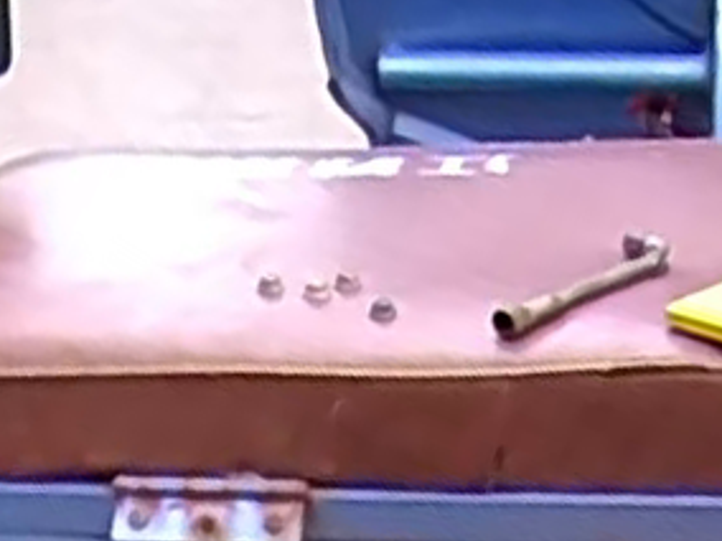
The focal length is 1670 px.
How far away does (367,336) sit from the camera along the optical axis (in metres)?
0.633

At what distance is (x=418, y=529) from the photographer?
62.3 centimetres

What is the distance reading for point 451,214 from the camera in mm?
781

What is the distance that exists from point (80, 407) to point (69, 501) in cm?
3.9

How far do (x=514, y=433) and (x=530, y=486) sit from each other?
21mm

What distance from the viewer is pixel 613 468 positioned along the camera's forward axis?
1.974ft

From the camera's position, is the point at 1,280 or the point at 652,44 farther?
the point at 652,44

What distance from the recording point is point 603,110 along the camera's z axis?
130.1 cm

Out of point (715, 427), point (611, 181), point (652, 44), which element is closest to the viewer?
point (715, 427)

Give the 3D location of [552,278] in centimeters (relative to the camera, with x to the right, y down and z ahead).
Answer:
(8.2, 0.3, 70.7)

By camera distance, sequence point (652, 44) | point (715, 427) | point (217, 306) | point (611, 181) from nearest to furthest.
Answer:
point (715, 427)
point (217, 306)
point (611, 181)
point (652, 44)

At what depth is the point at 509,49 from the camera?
1263mm

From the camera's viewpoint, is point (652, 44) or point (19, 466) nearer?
point (19, 466)

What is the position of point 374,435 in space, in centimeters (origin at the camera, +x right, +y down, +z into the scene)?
(0.5, 6.1, 61.4)

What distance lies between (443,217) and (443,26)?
0.502 metres

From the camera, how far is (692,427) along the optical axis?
0.591 metres

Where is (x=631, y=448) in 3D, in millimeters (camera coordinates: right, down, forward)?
(97, 64, 597)

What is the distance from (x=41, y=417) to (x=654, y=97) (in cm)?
75.7

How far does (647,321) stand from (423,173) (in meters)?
0.243

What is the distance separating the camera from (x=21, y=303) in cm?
68.7

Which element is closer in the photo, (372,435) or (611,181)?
(372,435)

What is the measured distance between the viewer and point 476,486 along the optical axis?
60.9 cm

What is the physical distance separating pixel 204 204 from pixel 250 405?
0.195 m
